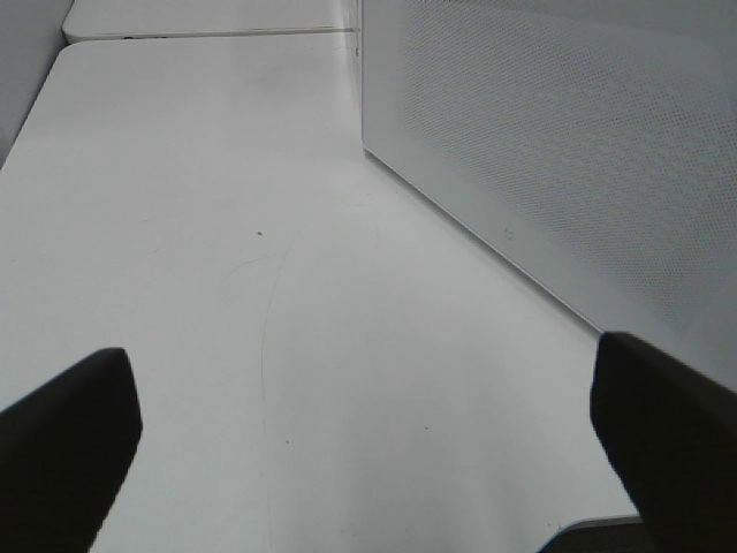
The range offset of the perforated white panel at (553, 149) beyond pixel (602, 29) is 6 cm.
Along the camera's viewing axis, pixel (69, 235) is 48 cm out.
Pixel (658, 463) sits 10 cm from the camera.
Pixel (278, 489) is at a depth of 35 cm.
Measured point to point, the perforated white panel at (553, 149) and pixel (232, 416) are 27 cm apart.
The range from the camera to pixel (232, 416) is 38 cm.
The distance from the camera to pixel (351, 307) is 43 cm.
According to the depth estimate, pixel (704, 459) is 9 cm from the camera.
